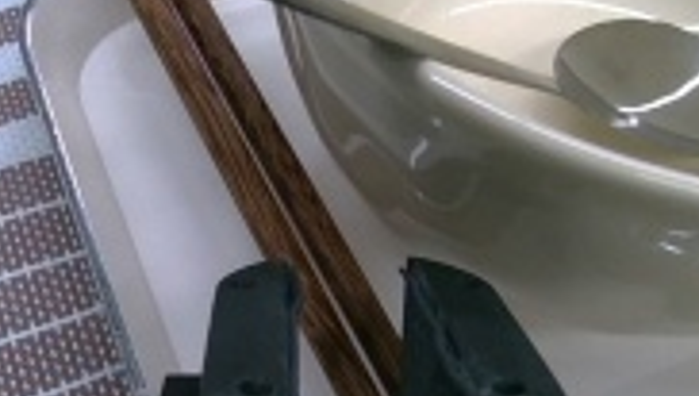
Q1. Depth of the spot at x=612, y=309 from the viewer?
A1. 0.119 meters

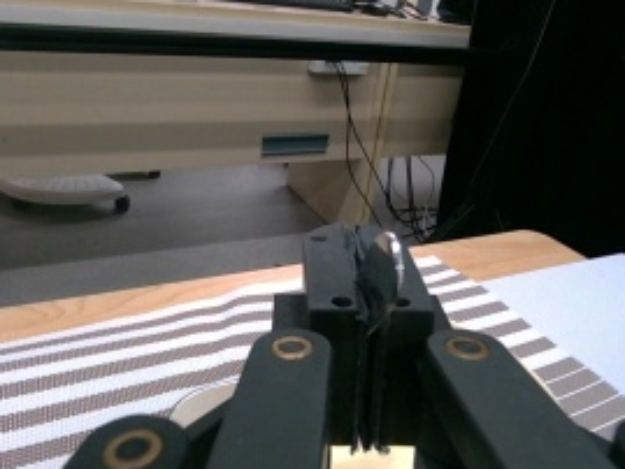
Q2. Depth of the spot at x=310, y=189 from the viewer?
A2. 1.978 meters

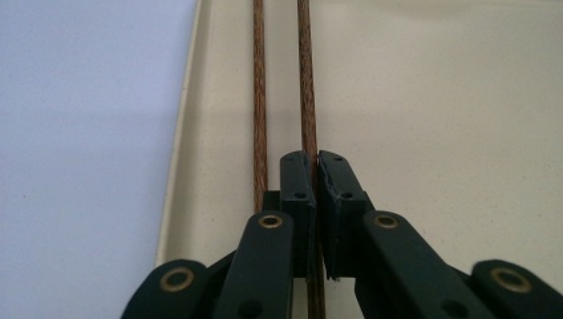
Q3. Depth of the spot at x=207, y=117 from the viewer?
A3. 0.143 meters

